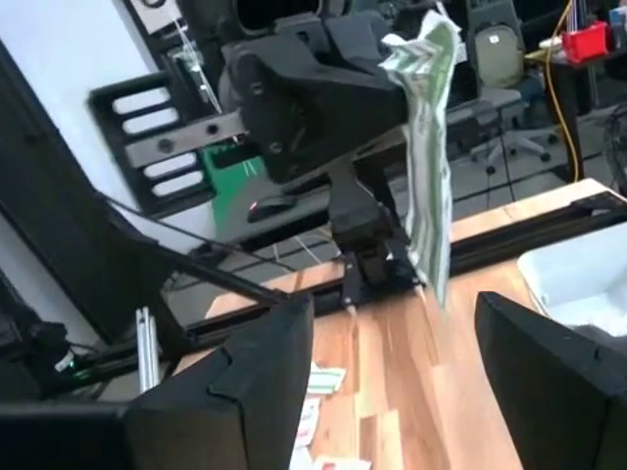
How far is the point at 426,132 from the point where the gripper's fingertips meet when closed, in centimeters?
4.9

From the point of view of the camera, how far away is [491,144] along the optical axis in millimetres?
3353

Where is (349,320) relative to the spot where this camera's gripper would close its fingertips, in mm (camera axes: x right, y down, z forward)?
(32, 110, 526)

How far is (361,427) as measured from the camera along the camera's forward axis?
44.7 centimetres

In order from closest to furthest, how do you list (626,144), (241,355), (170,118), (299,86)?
(241,355) → (299,86) → (170,118) → (626,144)

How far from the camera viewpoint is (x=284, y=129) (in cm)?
18.1

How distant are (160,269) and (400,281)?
366 mm

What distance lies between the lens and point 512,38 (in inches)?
105.83

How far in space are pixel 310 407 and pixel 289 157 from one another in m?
0.399

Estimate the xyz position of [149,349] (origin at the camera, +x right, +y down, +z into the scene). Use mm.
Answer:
(-249, 175, 676)

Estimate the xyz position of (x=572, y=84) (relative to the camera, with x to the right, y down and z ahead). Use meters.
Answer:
(1.405, -0.821, 2.136)

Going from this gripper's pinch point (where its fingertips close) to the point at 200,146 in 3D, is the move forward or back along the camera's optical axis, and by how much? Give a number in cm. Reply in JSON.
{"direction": "forward", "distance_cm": 8.0}

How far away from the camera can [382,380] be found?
19.53 inches

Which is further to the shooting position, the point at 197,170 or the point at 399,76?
the point at 197,170

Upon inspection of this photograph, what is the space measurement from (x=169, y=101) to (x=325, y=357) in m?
0.452

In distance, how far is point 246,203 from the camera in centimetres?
115.7

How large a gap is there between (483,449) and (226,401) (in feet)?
1.278

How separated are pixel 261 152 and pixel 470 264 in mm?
514

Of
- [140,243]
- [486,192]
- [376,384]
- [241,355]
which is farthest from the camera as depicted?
[486,192]

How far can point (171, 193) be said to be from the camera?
202 mm

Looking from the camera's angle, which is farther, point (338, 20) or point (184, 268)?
point (184, 268)

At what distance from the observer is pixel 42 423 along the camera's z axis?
1.47 inches

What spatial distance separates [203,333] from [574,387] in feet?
2.425

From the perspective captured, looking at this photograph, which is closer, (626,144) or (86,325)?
(626,144)

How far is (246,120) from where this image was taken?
177 millimetres

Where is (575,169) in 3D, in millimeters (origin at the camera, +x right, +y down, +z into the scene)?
(1495, -378, 2254)

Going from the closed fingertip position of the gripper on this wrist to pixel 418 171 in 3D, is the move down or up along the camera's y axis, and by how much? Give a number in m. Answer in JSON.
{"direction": "up", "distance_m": 0.037}
